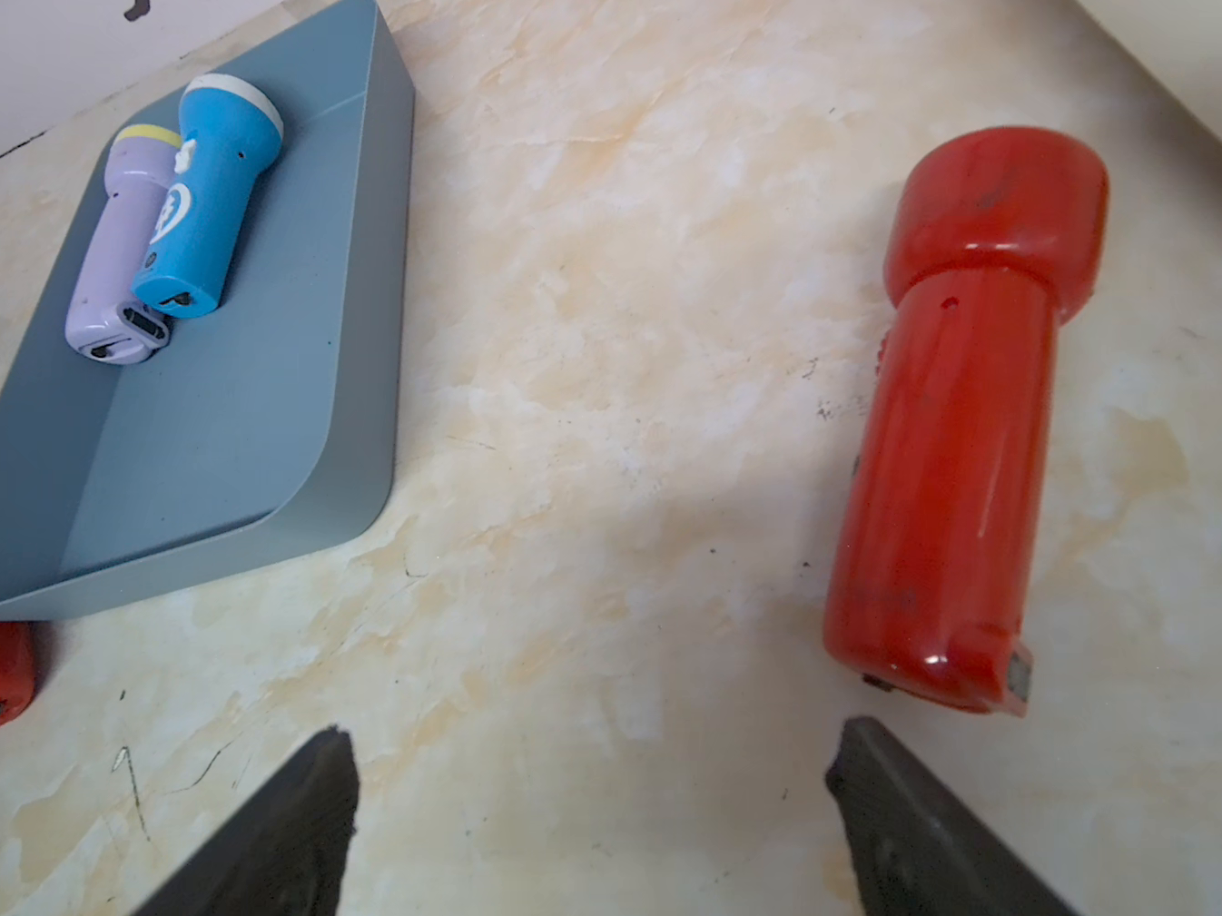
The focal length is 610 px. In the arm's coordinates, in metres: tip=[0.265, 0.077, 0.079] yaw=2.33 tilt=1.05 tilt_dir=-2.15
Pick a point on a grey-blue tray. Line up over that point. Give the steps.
Grey-blue tray: at (167, 473)
Spot straight below the gripper: (708, 784)
Gap right in the image: about -0.231 m
Gap up in the image: about 0.112 m
Image right, in the arm's axes = (cos(yaw), sin(yaw)) = (cos(2.33), sin(2.33)) = (-0.688, 0.725)
Image up, in the arm's axes = (-sin(yaw), cos(yaw)) = (-0.725, -0.688)
Move = gap right * image right + gap up * image up = -0.231 * (-0.688, 0.725) + 0.112 * (-0.725, -0.688) = (0.078, -0.245) m
Target = tip + move = (0.265, 0.077) + (0.078, -0.245) = (0.343, -0.168) m
Length of the move = sqrt(0.078^2 + (-0.245)^2) = 0.257 m
Lined up before moving (within 0.02 m)? 0.257 >= 0.02, so no
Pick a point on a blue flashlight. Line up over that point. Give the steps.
Blue flashlight: at (233, 132)
Spot straight below the gripper: (708, 784)
Gap right in the image: about -0.212 m
Gap up in the image: about 0.270 m
Image right, in the arm's axes = (cos(yaw), sin(yaw)) = (cos(2.33), sin(2.33)) = (-0.688, 0.725)
Image up, in the arm's axes = (-sin(yaw), cos(yaw)) = (-0.725, -0.688)
Move = gap right * image right + gap up * image up = -0.212 * (-0.688, 0.725) + 0.270 * (-0.725, -0.688) = (-0.050, -0.339) m
Target = tip + move = (0.265, 0.077) + (-0.050, -0.339) = (0.215, -0.262) m
Length of the move = sqrt((-0.050)^2 + (-0.339)^2) = 0.343 m
Lined up before moving (within 0.02 m)? 0.343 >= 0.02, so no
